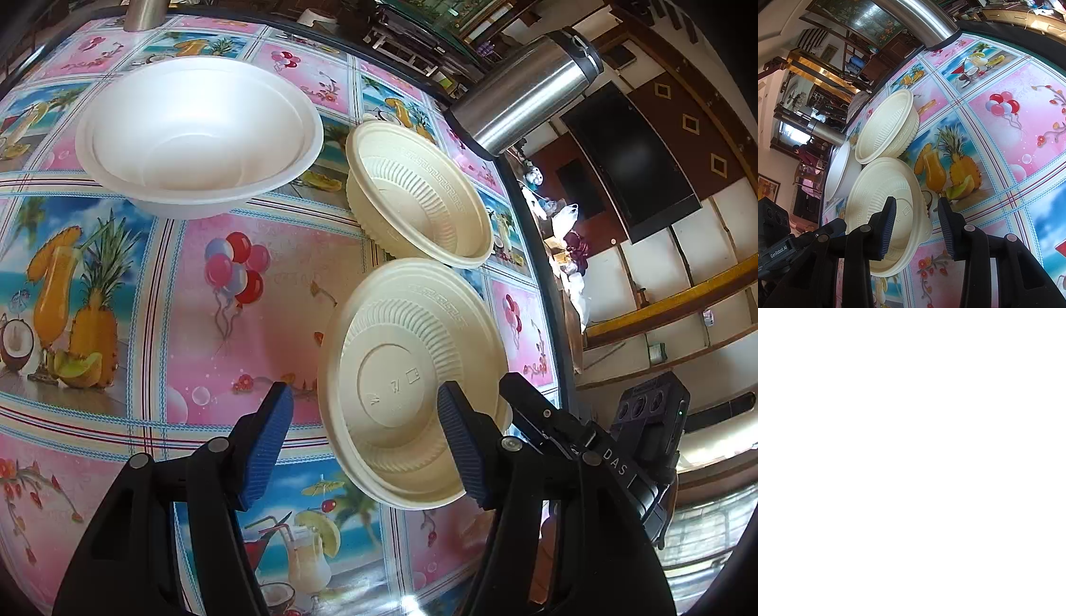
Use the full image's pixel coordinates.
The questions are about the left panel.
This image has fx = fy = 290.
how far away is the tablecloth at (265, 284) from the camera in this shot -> 16.4cm.
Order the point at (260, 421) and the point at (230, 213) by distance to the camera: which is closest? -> The point at (260, 421).
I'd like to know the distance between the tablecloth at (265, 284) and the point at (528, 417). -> 18.4cm.
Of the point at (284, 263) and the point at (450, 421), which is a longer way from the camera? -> The point at (284, 263).
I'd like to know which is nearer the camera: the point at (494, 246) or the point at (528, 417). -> The point at (528, 417).
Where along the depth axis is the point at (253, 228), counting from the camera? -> 17.0cm.
